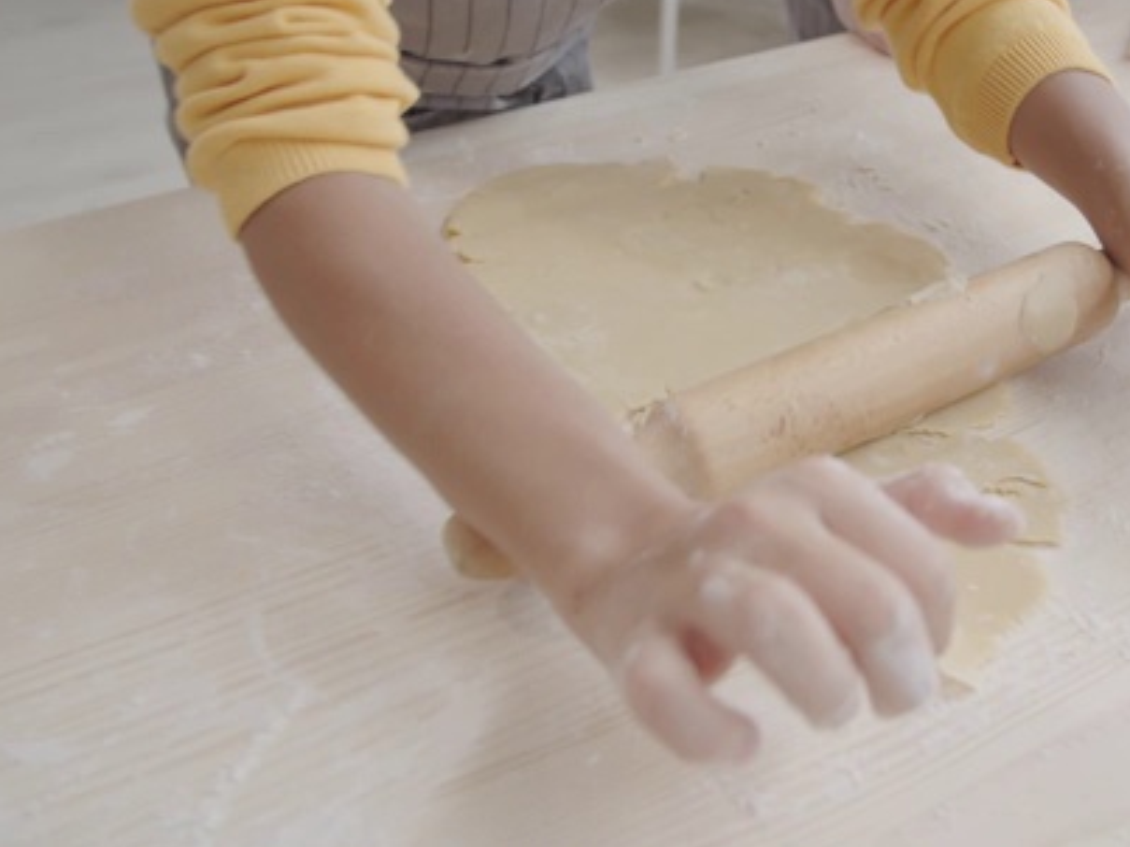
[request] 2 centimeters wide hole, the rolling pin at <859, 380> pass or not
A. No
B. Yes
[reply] A
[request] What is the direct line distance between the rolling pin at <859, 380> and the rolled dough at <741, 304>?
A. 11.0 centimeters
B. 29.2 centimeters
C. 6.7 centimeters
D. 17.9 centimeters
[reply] A
